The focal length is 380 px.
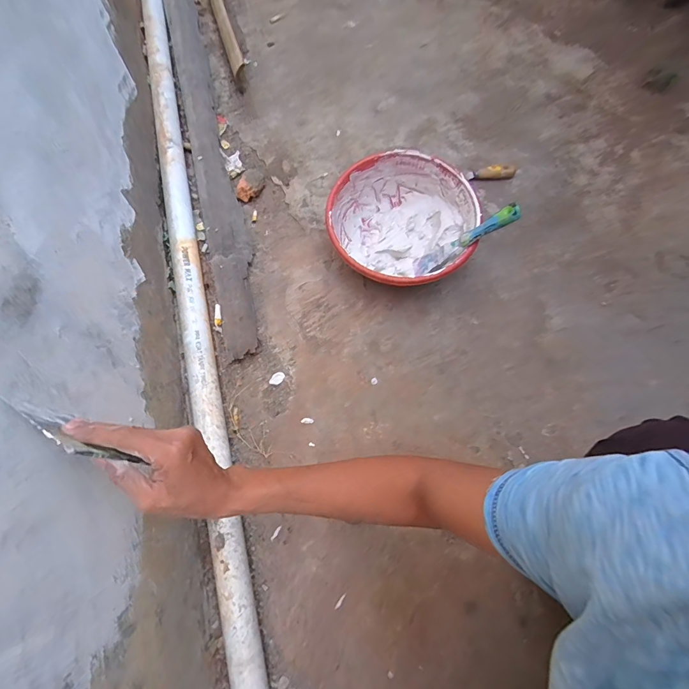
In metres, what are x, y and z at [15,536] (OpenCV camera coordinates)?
(-0.248, 0.145, 0.286)

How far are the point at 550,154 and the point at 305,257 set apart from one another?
0.551 m

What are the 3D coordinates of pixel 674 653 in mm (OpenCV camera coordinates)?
(151, 142, 174)

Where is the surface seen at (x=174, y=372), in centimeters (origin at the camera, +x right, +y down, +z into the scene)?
(-28.1, 4.6, 62.7)

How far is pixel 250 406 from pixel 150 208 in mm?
404

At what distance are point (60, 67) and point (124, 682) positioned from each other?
0.725m

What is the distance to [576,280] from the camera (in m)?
0.699

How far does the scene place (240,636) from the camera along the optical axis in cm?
50.3

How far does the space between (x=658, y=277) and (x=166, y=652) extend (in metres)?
0.946

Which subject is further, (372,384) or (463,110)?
(463,110)

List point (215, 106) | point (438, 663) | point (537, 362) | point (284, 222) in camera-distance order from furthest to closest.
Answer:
1. point (215, 106)
2. point (284, 222)
3. point (537, 362)
4. point (438, 663)

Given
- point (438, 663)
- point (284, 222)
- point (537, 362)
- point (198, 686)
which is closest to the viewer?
point (198, 686)

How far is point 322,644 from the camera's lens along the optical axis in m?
0.546

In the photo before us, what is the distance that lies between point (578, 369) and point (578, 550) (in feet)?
1.707

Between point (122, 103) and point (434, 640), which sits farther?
point (122, 103)

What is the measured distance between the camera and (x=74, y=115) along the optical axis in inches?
20.09

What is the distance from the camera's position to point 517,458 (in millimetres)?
613

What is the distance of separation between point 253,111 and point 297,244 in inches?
14.61

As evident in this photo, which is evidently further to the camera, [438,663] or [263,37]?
[263,37]

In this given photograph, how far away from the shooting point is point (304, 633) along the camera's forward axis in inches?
21.65

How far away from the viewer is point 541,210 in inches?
29.31

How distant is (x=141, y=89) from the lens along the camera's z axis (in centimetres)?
79.4

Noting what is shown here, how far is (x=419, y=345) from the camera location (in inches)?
26.33
